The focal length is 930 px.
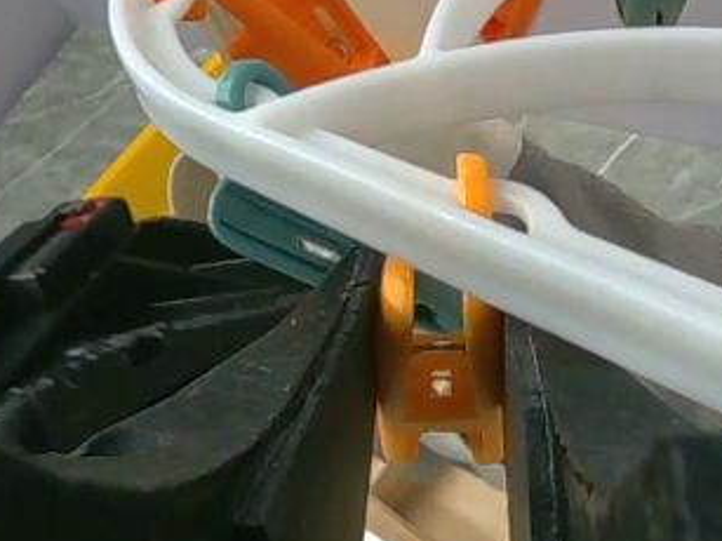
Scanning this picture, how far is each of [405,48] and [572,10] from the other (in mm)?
159

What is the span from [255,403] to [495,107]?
0.193 feet

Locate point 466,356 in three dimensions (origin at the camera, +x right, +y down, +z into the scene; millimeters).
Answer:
(15, 12, 129)

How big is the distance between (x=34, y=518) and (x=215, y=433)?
3.5 centimetres

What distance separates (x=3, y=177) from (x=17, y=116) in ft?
0.252

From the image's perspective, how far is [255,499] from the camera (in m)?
0.074

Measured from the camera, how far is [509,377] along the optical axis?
0.379 feet

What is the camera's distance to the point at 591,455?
72 millimetres

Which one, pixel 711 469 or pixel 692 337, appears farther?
pixel 692 337

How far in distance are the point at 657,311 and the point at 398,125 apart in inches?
2.02

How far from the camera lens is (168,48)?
15.2cm

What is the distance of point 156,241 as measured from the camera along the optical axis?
11.16 inches

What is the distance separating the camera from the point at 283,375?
0.097 meters

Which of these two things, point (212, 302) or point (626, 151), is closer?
point (212, 302)

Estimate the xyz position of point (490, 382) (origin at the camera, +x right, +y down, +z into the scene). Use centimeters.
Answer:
(1.8, 1.5, 12.9)

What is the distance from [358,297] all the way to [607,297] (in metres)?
0.037

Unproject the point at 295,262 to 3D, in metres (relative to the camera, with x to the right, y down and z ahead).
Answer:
(-0.011, -0.002, 0.169)

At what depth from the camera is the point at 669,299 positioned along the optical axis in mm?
96

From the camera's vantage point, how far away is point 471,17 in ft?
0.469

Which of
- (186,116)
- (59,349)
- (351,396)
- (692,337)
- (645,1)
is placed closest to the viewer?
(692,337)

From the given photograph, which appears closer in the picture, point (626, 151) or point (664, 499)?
point (664, 499)

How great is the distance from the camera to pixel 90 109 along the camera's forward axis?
0.925 metres

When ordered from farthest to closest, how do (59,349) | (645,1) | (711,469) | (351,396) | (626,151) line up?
1. (626,151)
2. (59,349)
3. (645,1)
4. (351,396)
5. (711,469)
